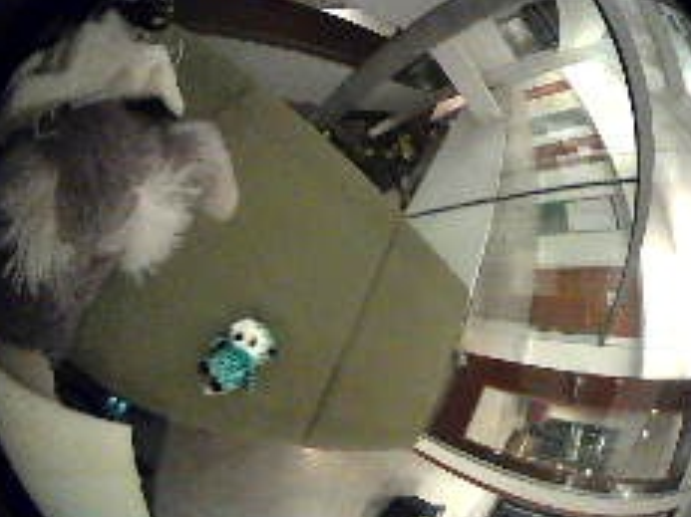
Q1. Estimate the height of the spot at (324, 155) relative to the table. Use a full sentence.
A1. The spot at (324, 155) is 0 millimetres above the table.

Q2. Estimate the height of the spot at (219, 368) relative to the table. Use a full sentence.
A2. Measured up from the table, the spot at (219, 368) is at 68 millimetres.

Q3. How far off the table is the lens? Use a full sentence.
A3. The lens's height over the table is 481 millimetres.

